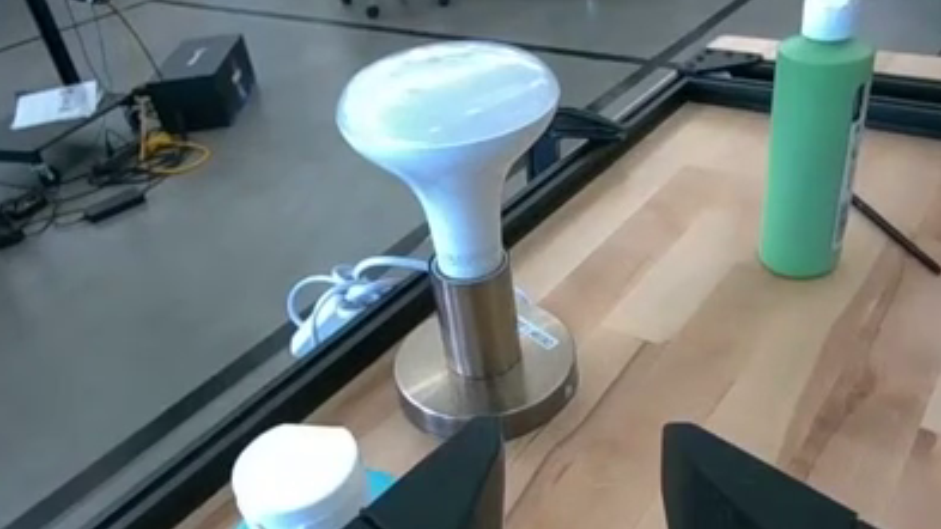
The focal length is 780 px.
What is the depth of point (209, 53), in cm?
303.0
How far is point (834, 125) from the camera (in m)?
0.411
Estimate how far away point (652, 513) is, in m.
0.343
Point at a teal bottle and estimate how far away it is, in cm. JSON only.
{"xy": [815, 161], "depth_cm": 42.6}
